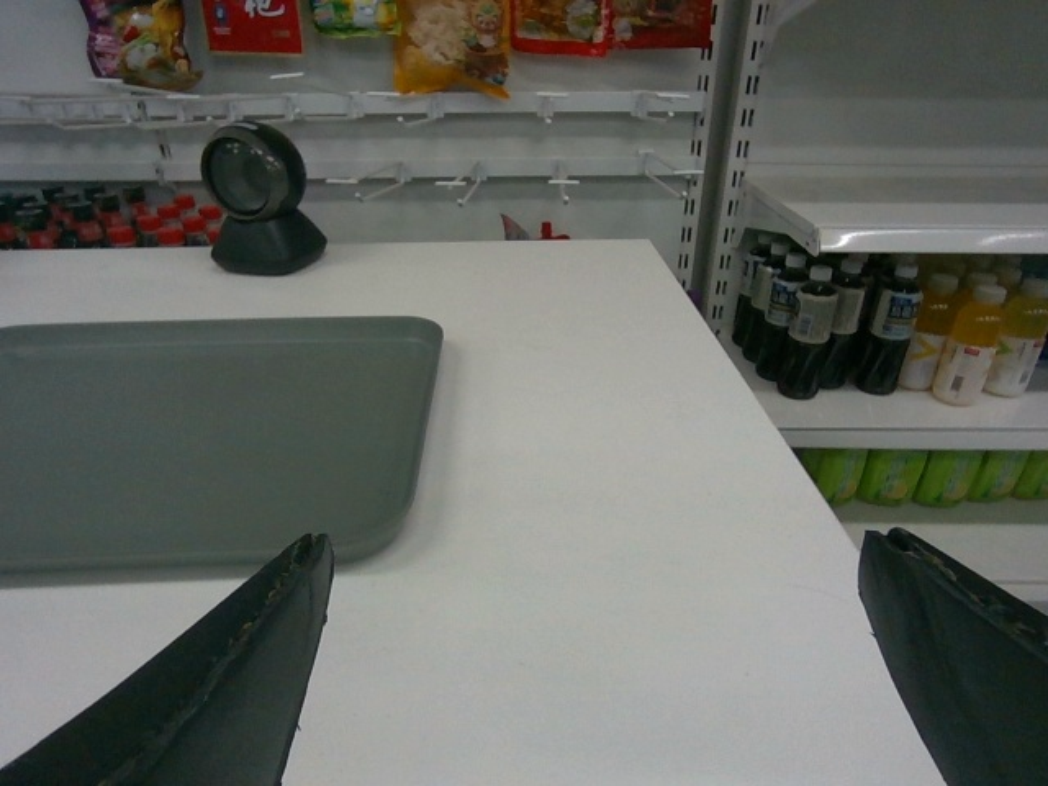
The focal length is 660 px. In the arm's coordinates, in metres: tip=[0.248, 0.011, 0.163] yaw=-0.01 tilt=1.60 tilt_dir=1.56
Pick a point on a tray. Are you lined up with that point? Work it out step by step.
Tray: pixel (220, 478)
Going straight down, the gripper lands: below the picture
Offset right in the picture: about -0.180 m
Offset up in the picture: about 0.208 m
Picture right, in the arm's axes = (cos(yaw), sin(yaw)) = (cos(-0.01), sin(-0.01)) = (1.000, -0.010)
Picture up, in the arm's axes = (-sin(yaw), cos(yaw)) = (0.010, 1.000)
Move = offset right * picture right + offset up * picture up = -0.180 * (1.000, -0.010) + 0.208 * (0.010, 1.000) = (-0.178, 0.210) m
Target = tip + move = (0.248, 0.011) + (-0.178, 0.210) = (0.070, 0.221) m
Distance to move = sqrt((-0.178)^2 + 0.210^2) = 0.275 m
Lined up (within 0.02 m)? 0.275 >= 0.02, so no
